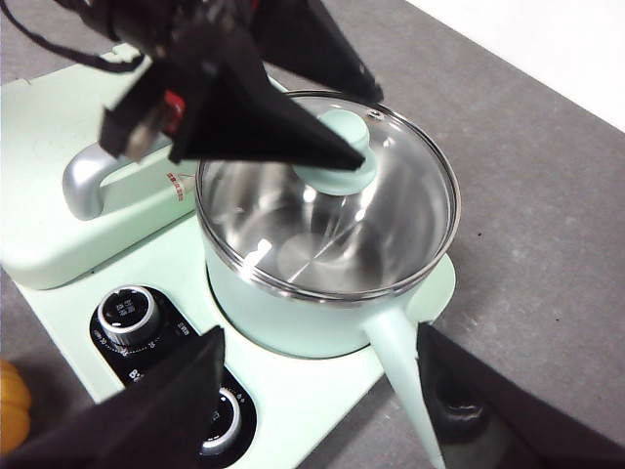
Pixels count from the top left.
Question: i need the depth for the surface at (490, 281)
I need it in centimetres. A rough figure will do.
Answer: 41

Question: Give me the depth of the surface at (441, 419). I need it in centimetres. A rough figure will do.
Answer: 10

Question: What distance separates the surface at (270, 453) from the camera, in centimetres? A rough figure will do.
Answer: 26

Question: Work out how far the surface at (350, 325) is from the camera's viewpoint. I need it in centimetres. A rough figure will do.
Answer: 24

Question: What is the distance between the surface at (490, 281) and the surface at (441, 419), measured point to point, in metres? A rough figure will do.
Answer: 0.34

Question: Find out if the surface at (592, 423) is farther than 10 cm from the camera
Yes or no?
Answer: yes

